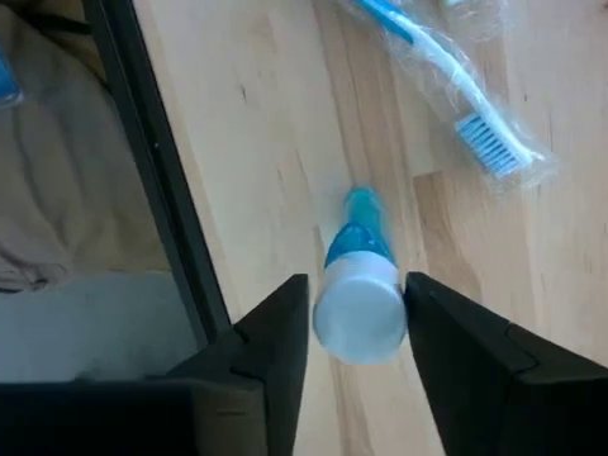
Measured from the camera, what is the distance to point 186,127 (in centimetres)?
18.3

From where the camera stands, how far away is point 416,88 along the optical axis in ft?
0.539

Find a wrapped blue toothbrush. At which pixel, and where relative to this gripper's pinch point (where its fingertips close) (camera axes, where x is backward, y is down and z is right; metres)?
(455,101), offset (-0.052, -0.068, 0.044)

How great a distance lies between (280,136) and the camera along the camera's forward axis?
0.178 meters

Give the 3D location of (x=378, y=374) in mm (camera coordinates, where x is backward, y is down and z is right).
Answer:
(-205, 73, 37)

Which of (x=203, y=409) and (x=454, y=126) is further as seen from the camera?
(x=454, y=126)

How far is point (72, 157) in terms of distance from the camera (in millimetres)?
346

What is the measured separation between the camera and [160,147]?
0.187m

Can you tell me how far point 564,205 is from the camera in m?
0.170

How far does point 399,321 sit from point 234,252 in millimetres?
115

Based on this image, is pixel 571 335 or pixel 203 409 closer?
pixel 203 409

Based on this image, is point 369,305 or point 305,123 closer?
point 369,305

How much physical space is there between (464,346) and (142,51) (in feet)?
0.557

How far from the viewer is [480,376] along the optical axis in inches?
2.64

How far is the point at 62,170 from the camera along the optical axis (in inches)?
13.68

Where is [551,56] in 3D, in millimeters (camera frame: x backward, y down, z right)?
(-155, -67, 97)

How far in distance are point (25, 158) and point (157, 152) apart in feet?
0.721
